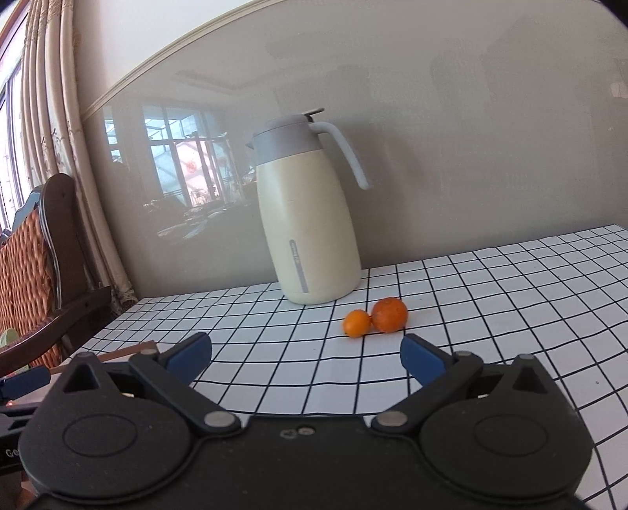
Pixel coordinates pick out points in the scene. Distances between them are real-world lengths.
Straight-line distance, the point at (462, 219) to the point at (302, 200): 11.5 inches.
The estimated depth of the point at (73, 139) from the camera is 21.2 inches.
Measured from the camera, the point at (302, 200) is 15.2 inches away.
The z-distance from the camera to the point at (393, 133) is 17.6 inches.
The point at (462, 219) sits 18.3 inches from the camera.
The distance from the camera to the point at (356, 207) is 19.9 inches.
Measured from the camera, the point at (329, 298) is 16.7 inches away.
